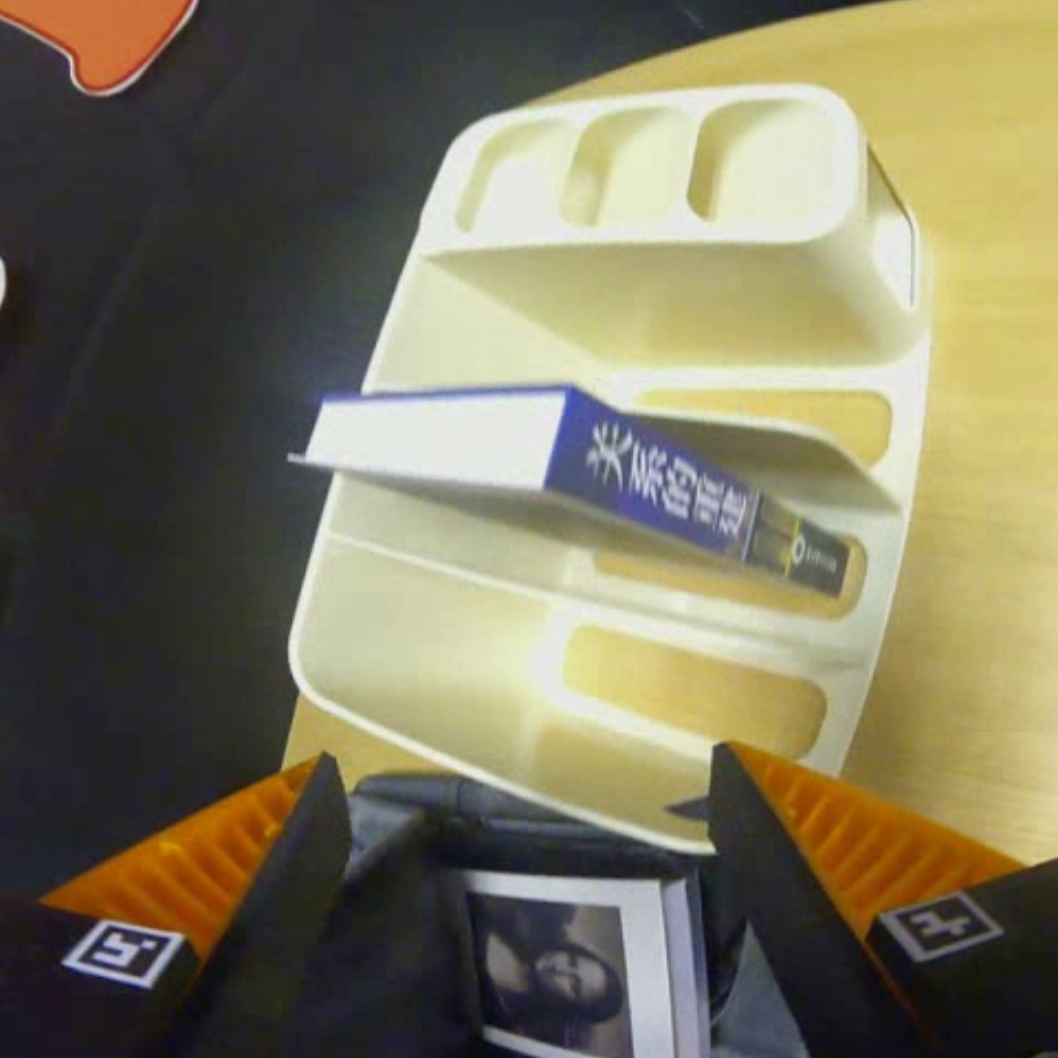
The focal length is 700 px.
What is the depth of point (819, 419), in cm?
37.1
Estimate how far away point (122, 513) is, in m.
0.51
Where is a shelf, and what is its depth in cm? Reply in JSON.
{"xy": [623, 601], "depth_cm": 41.6}
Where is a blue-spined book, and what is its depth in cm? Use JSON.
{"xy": [601, 471], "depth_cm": 19.5}
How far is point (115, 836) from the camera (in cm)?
49.6
